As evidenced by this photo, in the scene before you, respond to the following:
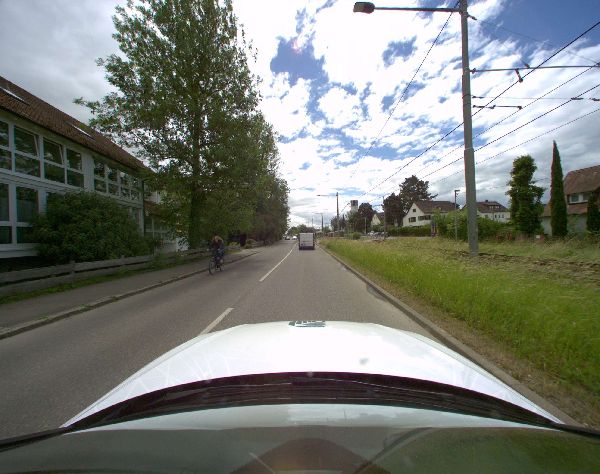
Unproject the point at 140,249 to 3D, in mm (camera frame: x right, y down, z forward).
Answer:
(-8179, 663, 11240)

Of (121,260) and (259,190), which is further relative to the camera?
(259,190)

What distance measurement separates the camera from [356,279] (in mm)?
7836

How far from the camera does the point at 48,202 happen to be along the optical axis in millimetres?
9829

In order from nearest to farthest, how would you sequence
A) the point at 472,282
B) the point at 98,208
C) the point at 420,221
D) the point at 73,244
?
the point at 472,282
the point at 73,244
the point at 98,208
the point at 420,221

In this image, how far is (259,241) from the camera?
38.5 m

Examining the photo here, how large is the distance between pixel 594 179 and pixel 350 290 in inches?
1473

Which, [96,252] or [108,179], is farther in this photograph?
[108,179]

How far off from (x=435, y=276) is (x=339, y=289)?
95.0 inches

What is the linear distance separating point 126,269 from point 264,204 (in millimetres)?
35334

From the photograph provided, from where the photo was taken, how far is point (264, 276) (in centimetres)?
880

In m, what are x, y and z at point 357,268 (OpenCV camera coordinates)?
(2.26, 1.39, 9.54)

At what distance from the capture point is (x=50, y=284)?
273 inches

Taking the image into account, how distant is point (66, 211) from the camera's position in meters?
9.15

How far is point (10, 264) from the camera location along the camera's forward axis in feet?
31.1

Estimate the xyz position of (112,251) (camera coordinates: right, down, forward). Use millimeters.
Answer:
(-8245, 670, 9661)

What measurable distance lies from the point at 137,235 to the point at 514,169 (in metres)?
33.5

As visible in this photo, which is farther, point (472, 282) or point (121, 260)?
point (121, 260)

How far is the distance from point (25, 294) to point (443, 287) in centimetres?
1135

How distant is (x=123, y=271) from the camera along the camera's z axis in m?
9.25

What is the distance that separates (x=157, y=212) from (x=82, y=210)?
874cm

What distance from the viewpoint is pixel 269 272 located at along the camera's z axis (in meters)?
9.59

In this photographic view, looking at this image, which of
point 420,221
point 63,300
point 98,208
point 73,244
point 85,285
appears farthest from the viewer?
point 420,221
